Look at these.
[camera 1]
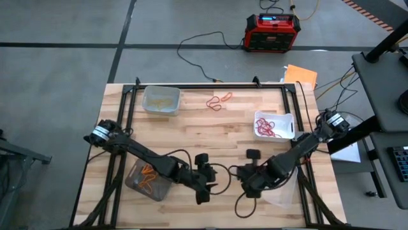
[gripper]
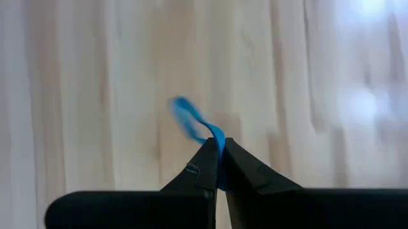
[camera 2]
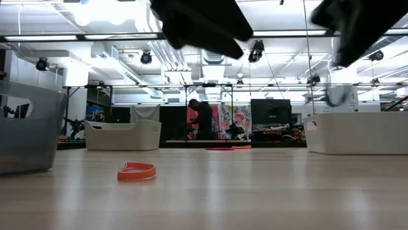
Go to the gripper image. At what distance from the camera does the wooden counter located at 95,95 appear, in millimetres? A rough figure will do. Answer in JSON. {"result_mm": 202}
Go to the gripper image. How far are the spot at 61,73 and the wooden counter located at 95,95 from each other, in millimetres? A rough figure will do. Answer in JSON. {"result_mm": 38}
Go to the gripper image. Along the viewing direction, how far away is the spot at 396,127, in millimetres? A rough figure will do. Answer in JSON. {"result_mm": 258}
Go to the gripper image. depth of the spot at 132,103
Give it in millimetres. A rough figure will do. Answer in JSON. {"result_mm": 207}
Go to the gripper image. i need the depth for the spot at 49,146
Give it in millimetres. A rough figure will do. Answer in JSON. {"result_mm": 193}
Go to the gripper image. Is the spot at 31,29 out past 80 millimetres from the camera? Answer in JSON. {"result": true}
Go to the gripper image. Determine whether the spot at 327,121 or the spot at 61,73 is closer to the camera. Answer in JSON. {"result": "spot at 61,73"}
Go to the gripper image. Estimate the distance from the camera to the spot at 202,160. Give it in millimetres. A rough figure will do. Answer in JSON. {"result_mm": 77}
